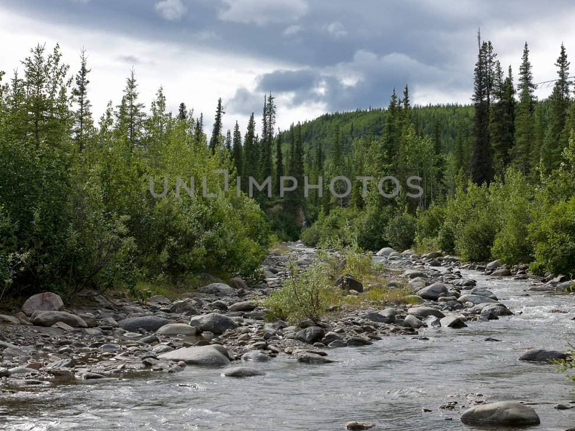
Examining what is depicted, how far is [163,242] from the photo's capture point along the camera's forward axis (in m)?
25.2

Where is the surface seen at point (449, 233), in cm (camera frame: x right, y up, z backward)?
(1256, -135, -4951)

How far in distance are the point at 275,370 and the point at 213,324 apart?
4.65m

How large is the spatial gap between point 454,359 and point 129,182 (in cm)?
1350

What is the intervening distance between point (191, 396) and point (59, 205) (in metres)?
9.76

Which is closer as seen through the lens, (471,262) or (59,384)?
(59,384)

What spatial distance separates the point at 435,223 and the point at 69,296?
42930mm

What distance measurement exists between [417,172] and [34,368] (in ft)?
222

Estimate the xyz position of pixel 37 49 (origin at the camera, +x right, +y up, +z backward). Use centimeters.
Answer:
(-1168, 774, -2932)

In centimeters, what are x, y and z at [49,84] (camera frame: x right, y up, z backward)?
(-1088, 602, -2883)

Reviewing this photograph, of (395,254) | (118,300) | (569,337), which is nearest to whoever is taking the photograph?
(569,337)

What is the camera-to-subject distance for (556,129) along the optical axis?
232ft

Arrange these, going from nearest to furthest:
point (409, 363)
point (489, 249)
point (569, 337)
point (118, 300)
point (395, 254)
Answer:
point (409, 363) < point (569, 337) < point (118, 300) < point (489, 249) < point (395, 254)

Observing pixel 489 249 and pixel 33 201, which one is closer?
pixel 33 201

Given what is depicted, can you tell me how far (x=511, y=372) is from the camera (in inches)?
488

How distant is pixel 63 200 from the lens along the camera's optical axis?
726 inches

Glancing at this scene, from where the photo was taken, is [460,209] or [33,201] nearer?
[33,201]

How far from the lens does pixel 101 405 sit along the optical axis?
960 centimetres

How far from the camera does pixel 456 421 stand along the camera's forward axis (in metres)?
9.09

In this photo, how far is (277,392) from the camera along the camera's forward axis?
10.9 meters

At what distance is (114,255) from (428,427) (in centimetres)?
1284

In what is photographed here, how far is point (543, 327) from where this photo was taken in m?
18.2

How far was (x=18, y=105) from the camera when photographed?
27.5 metres
